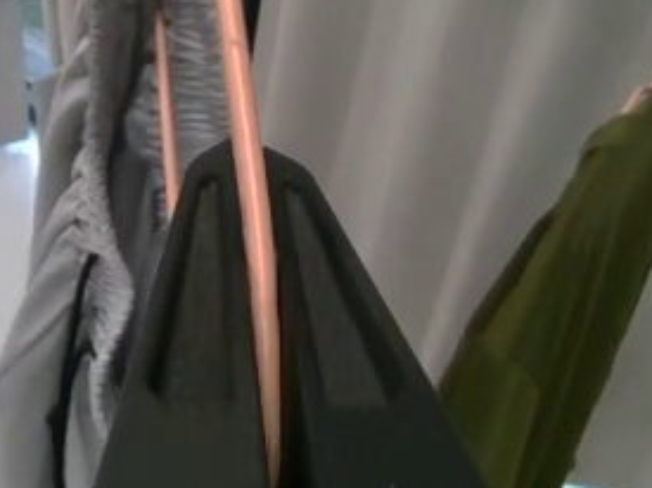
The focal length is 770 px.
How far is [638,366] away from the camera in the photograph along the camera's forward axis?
4.226ft

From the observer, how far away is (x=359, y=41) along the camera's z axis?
4.319ft

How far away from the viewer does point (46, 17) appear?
1.730 metres

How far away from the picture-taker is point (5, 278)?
1600mm

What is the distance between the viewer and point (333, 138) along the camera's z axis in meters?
1.444

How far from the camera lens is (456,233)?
138.2cm

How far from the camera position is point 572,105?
3.780 ft

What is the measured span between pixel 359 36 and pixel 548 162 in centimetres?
37.0

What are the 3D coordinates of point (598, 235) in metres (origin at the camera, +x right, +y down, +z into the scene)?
(0.177, -0.007, 0.552)

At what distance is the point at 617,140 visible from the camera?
0.529 metres

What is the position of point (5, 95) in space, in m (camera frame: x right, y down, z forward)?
(-0.852, -0.394, 1.903)

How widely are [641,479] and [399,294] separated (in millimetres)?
488

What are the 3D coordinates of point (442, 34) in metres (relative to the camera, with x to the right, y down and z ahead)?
(0.174, -0.327, 1.218)

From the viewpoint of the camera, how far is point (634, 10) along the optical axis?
1.064 meters
